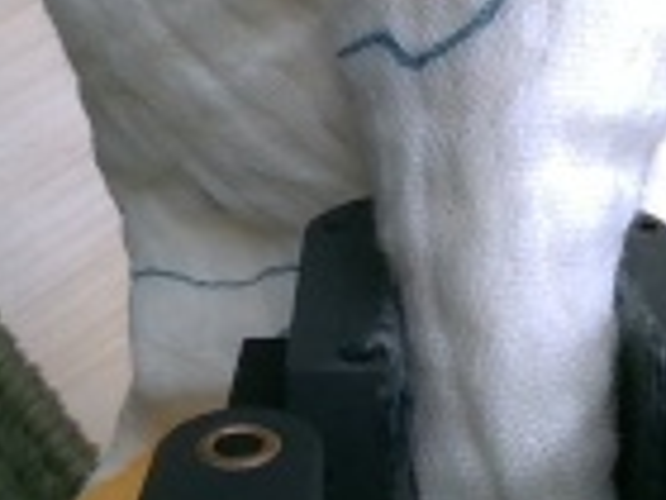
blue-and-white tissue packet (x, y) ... can't see any blue-and-white tissue packet
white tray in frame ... N
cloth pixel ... x=501, y=78
